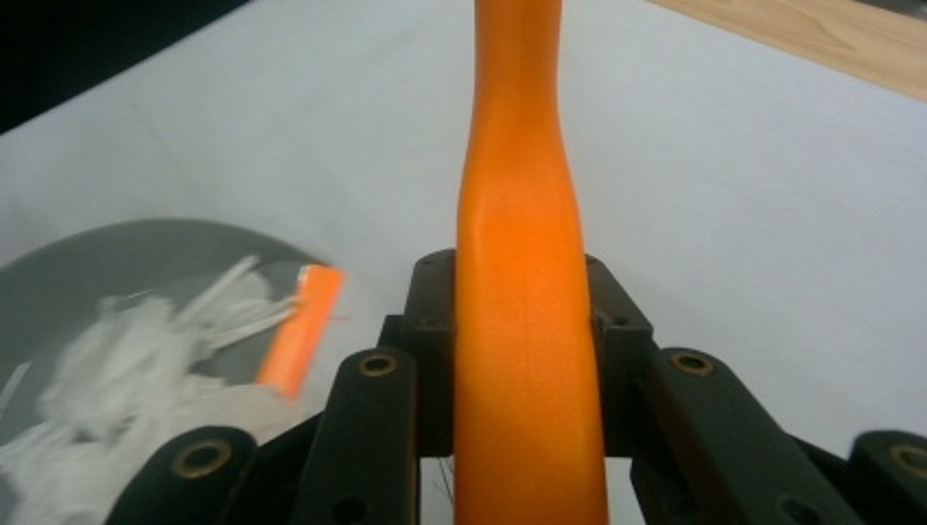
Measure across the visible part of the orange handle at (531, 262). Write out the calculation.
Actual size ≈ 2.3 cm
Edge pixels: (458, 262), (584, 262)
Apparent size = 584 - 458 = 126 px
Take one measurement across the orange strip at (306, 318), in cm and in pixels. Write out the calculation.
Actual size ≈ 5.8 cm
Edge pixels: (277, 385), (329, 267)
Apparent size = √((329 - 277)² + (385 - 267)²) = 129 px
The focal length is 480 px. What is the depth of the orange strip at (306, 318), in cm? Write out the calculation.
Depth = focal length × actual size / apparent size = 480 × 5.8 / 129 = 21.6 cm
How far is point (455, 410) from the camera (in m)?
0.08
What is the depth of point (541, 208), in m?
0.09
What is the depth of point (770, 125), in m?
0.24
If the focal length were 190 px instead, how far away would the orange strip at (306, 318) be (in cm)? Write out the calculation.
Depth = focal length × actual size / apparent size = 190 × 5.8 / 129 = 8.5 cm
